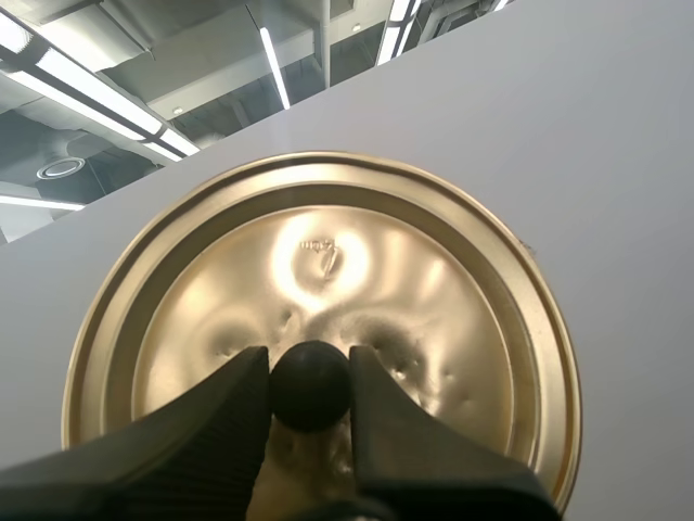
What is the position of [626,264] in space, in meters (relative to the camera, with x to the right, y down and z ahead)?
(0.111, 0.002, 0.171)

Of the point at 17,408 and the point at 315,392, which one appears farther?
the point at 17,408

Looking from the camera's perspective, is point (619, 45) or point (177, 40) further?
point (177, 40)

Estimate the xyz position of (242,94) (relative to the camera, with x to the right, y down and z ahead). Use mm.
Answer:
(-125, -182, 466)

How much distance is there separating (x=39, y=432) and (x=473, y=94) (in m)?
0.221

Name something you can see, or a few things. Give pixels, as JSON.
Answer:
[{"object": "gold lid", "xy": [326, 262]}]

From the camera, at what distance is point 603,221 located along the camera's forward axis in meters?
0.175

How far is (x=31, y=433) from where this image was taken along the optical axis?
0.155m

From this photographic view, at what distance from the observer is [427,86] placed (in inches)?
7.40

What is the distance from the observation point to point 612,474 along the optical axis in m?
0.152

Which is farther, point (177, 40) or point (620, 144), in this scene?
point (177, 40)

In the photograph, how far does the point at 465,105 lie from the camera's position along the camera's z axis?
187 mm

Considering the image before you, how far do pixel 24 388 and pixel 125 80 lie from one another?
0.370 metres

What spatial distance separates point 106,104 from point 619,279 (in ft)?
1.571

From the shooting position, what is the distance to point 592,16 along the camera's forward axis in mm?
202

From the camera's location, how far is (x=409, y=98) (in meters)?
0.186

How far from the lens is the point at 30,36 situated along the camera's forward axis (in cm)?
38.9

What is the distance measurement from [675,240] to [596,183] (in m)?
0.038
